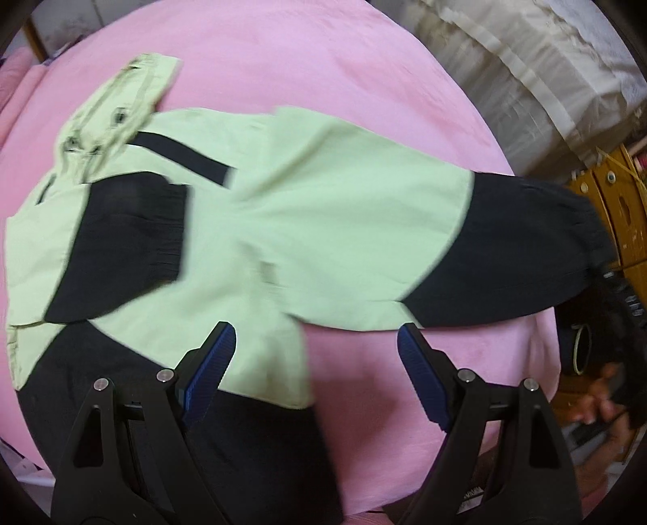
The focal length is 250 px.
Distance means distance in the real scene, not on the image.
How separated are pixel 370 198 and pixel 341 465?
0.968ft

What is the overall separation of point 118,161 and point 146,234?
0.470 feet

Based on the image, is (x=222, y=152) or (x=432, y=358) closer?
(x=432, y=358)

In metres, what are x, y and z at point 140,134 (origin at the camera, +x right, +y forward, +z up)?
(-0.258, 0.258, 0.185)

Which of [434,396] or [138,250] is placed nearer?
[434,396]

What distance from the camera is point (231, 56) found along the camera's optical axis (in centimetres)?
30.5

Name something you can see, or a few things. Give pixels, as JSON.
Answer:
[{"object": "pink blanket-covered bed", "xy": [324, 53]}]

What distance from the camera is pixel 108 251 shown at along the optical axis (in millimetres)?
202

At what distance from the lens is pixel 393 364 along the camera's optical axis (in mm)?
239

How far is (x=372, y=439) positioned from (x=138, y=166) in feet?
1.42

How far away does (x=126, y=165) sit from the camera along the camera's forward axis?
0.788 feet

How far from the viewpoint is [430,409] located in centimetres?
7.1

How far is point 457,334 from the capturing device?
0.838 ft

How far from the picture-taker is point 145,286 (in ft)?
0.70

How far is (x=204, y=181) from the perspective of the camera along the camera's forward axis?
25.3 cm

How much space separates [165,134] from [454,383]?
1.268 ft

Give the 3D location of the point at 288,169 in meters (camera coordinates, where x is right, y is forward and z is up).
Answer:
(-0.032, 0.252, 0.098)

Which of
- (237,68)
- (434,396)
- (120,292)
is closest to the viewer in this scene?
(434,396)
